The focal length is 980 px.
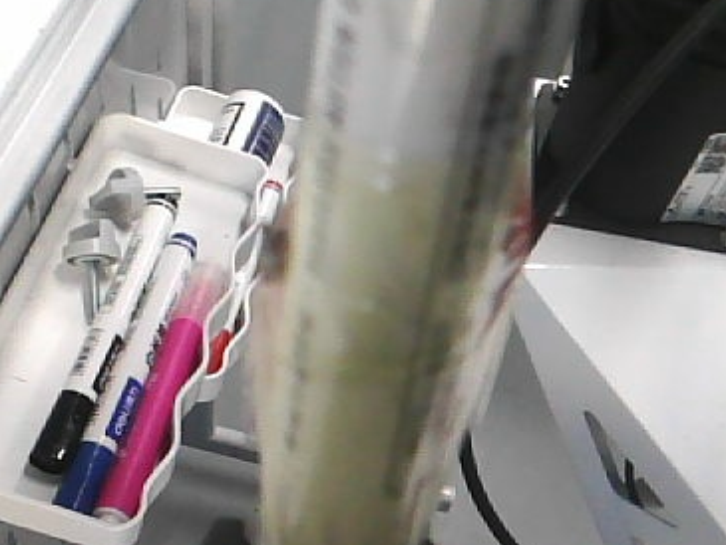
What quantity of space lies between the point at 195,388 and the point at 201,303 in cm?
4.3

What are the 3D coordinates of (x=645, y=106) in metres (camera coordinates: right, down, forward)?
(0.097, -0.057, 0.346)

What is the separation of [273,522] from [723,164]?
0.32m

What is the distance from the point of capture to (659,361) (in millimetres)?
390

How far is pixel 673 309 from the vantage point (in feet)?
1.30

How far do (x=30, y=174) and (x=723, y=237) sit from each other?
26.9cm

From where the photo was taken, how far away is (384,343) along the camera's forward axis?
7.3cm

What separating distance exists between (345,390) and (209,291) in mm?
371

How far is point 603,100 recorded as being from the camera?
344 millimetres

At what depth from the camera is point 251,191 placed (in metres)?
0.49

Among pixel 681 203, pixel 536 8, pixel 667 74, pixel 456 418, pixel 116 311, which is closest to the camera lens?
pixel 536 8

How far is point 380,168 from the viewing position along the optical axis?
66mm

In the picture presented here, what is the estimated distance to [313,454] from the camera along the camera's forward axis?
0.08m

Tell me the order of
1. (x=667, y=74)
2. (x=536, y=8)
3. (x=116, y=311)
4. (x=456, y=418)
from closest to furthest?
(x=536, y=8), (x=456, y=418), (x=667, y=74), (x=116, y=311)

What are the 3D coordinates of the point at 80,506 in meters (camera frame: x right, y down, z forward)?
(-0.106, 0.087, 0.360)

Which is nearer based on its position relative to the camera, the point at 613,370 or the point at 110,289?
the point at 613,370

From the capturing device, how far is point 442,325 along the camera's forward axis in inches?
2.87

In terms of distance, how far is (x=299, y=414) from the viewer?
8.0 centimetres

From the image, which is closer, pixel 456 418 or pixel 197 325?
pixel 456 418

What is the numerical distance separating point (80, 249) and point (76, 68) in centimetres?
15.0

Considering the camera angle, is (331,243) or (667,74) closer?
(331,243)

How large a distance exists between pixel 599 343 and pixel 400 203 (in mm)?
336

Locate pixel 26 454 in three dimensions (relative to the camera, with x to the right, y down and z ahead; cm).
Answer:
(-13.2, 7.1, 37.8)
